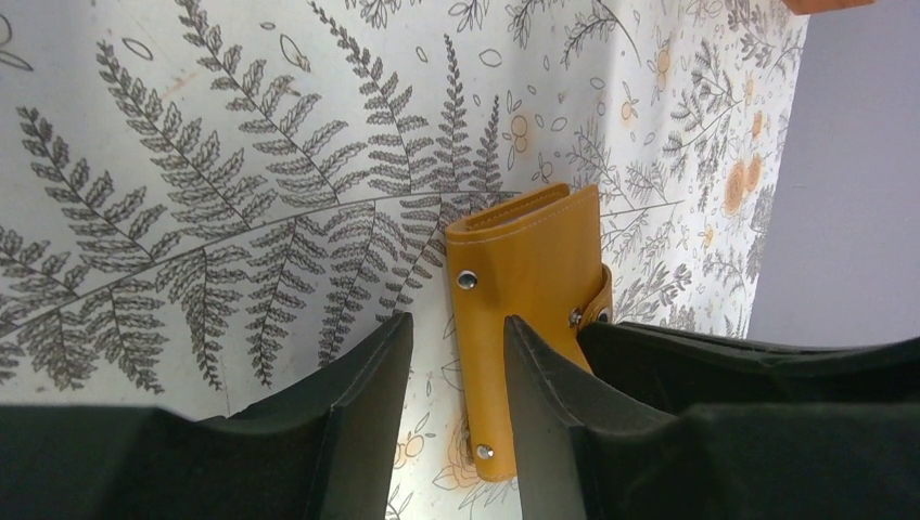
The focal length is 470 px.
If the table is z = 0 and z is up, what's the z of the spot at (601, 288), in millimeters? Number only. 16
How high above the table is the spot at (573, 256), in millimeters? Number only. 17
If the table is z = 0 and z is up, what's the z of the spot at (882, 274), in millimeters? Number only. 83
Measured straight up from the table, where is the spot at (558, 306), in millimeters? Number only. 18
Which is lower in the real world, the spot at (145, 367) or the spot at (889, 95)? spot at (145, 367)
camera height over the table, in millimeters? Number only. 117
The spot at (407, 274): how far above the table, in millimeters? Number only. 0
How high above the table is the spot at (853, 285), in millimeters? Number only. 66
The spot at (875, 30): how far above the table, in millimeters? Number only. 38
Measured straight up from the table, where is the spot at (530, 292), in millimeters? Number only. 18
